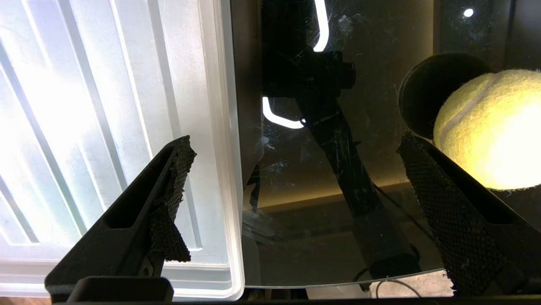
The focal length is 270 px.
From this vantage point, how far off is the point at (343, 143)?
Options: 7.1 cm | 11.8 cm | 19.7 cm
19.7 cm

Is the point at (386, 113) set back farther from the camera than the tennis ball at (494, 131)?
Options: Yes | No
Yes

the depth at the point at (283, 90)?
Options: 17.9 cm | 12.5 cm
17.9 cm

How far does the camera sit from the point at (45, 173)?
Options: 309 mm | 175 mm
175 mm

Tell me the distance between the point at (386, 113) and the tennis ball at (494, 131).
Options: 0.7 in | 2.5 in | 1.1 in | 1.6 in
2.5 in

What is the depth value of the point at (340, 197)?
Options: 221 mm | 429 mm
221 mm

